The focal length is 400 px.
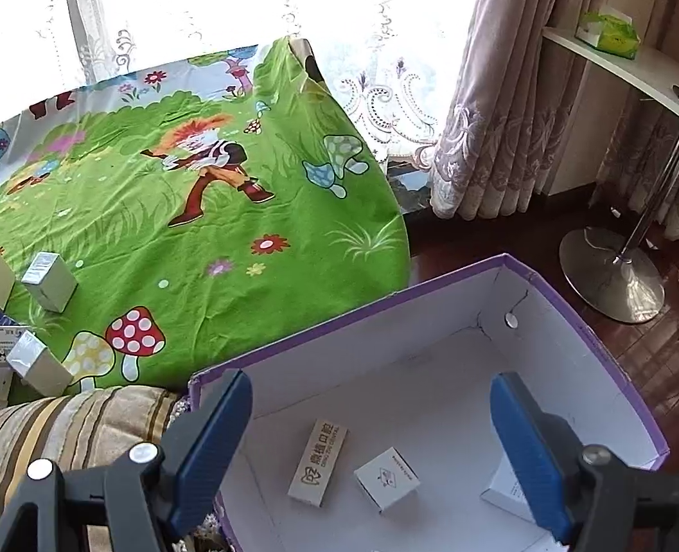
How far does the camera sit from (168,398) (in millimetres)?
278

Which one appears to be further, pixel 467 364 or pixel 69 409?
pixel 467 364

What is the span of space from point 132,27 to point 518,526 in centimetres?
96.6

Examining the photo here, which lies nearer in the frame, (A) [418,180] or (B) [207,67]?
(B) [207,67]

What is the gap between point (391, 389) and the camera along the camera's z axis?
0.382 metres

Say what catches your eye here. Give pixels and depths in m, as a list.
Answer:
- purple box (586, 337): 0.287 m

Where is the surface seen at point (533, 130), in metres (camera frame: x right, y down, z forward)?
(0.543, -0.412, 0.968)

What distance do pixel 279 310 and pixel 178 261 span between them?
0.120m

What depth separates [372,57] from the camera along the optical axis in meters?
0.861

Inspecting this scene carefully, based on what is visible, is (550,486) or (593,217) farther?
(593,217)

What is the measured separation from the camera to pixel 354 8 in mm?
729

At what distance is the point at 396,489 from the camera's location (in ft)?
0.919

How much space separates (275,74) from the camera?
21.12 inches

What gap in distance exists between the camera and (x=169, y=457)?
0.076m

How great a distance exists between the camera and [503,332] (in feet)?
1.286

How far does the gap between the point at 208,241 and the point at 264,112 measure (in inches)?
9.13

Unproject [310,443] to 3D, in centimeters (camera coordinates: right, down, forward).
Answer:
(-2.8, 14.9, 33.2)

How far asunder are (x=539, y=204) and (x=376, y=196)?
1.124 meters
